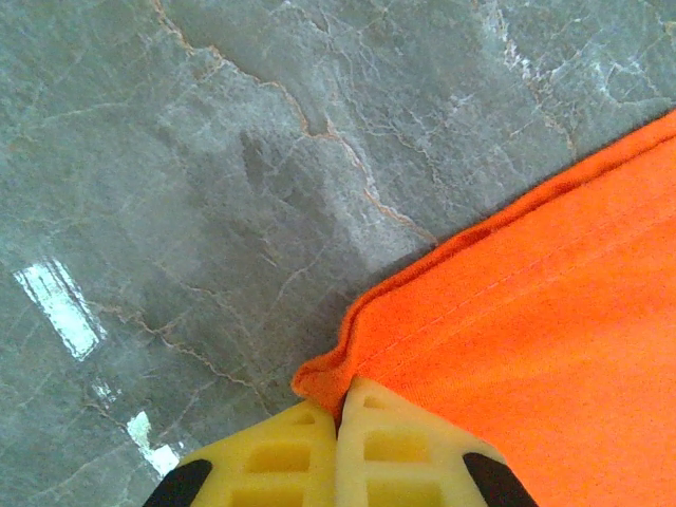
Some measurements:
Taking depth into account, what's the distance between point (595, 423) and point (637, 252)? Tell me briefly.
The estimated distance from point (637, 252) to point (595, 423) is 48 mm.
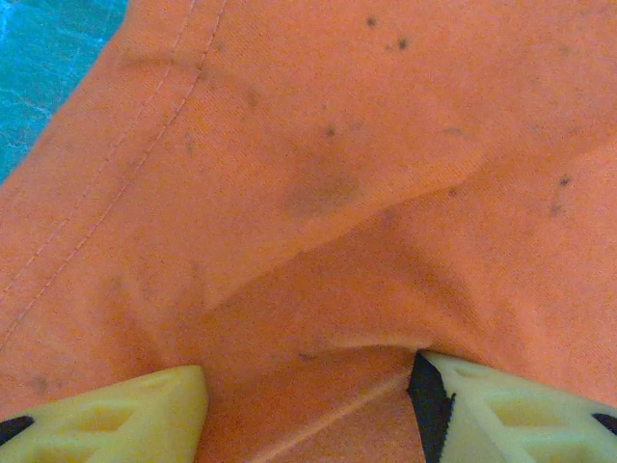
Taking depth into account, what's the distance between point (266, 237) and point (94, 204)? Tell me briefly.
The estimated distance from point (94, 204) to point (266, 237) is 40 mm.
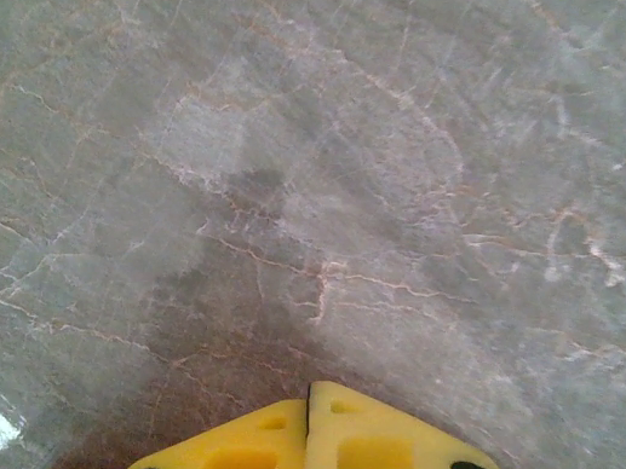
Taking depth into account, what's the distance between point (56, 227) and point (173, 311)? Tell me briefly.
The estimated distance from point (173, 311) to point (56, 227) is 45 mm.
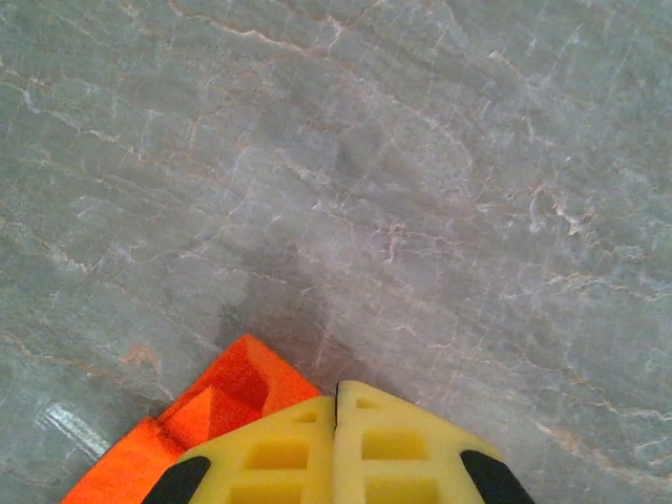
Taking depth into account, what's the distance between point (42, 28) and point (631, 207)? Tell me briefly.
The estimated distance from point (631, 207) to point (42, 28) is 333 mm.
